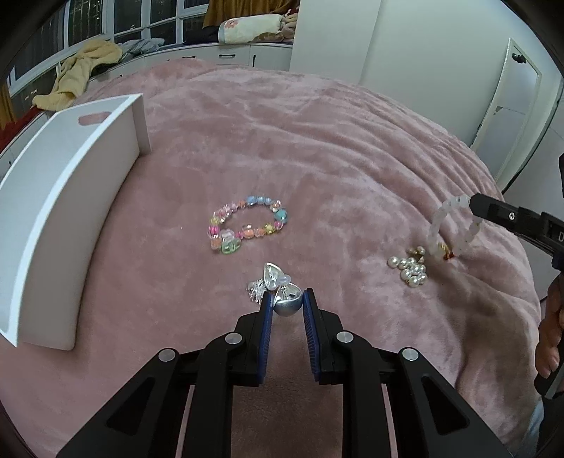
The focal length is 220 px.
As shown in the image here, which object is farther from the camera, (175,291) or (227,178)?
(227,178)

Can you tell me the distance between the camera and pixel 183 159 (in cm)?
24.6

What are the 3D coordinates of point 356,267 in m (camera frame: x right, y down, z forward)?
(0.067, 0.023, 0.190)

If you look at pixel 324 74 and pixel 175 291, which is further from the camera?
pixel 324 74

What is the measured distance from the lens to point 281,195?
0.753 feet

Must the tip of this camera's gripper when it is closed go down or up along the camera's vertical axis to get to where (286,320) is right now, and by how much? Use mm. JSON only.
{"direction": "down", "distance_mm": 26}

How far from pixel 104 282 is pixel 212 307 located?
0.12m

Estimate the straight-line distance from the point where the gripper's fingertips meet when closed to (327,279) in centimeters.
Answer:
6.5

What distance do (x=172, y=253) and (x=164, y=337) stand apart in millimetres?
76

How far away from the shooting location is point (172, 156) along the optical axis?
24.8cm

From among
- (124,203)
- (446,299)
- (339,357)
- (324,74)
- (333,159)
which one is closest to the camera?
(339,357)

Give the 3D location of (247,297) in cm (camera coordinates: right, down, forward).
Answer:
(-2.9, 4.4, 16.9)

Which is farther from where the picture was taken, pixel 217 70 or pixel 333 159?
pixel 217 70

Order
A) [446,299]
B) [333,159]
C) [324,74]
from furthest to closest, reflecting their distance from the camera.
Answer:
[324,74] → [333,159] → [446,299]

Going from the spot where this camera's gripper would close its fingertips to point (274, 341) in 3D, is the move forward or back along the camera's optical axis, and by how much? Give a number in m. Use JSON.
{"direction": "forward", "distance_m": 0.020}

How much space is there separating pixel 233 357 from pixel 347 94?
580 mm

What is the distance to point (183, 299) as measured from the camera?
0.16 metres

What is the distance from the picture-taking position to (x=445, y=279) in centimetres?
18.9

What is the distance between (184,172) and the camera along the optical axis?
0.766 feet

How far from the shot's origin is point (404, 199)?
256 mm

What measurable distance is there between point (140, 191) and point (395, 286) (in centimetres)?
29.4

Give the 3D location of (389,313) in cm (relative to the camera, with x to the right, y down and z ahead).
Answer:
(9.2, 6.2, 16.6)

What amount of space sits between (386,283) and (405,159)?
0.24 metres

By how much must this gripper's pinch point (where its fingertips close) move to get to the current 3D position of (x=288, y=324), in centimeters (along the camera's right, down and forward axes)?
(0.4, 2.8, 2.9)

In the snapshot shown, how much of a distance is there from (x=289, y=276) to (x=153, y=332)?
124 millimetres

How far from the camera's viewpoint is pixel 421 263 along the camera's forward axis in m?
0.20

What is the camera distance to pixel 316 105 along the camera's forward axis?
37.6 centimetres
